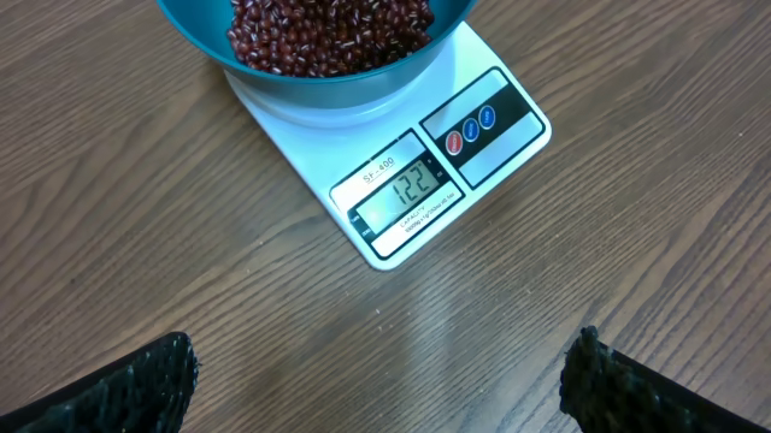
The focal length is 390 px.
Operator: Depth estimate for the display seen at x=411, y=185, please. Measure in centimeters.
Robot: 24.6 cm
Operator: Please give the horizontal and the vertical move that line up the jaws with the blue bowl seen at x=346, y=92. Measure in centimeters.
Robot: 1.9 cm left and 4.4 cm up
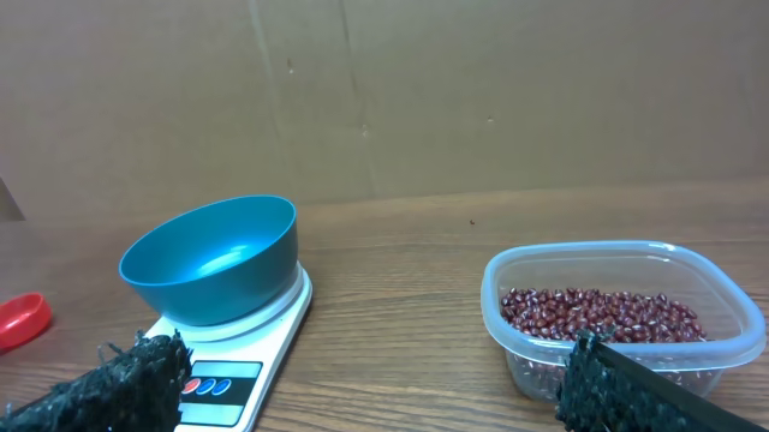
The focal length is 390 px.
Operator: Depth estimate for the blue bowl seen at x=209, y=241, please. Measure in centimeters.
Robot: 44.4 cm
